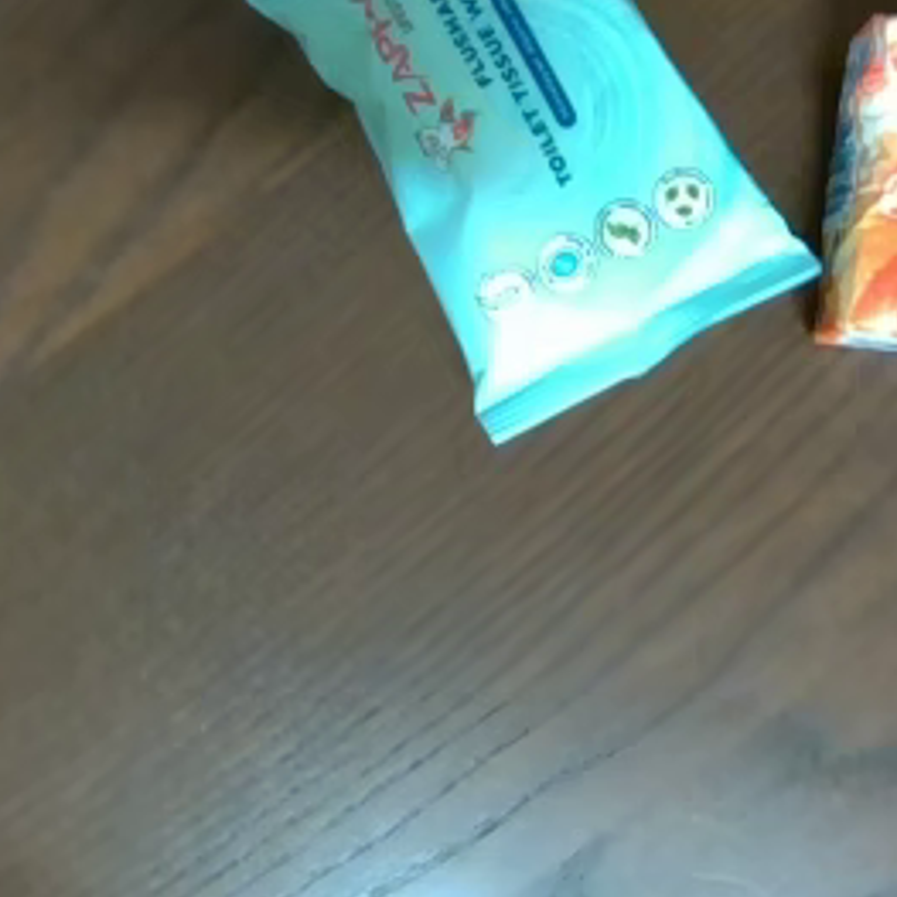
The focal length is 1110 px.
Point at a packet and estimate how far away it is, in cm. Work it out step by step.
Pixel: (595, 230)
Edge pixels: (392, 193), (656, 45)
Size in pixels = √((656 - 392)² + (193 - 45)²) = 303 px
Actual size ≈ 6.9 cm
Depth = focal length × actual size / size in pixels = 1110 × 6.9 / 303 = 25.3 cm
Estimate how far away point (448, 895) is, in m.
0.276
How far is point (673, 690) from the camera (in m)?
0.272
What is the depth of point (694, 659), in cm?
27.2
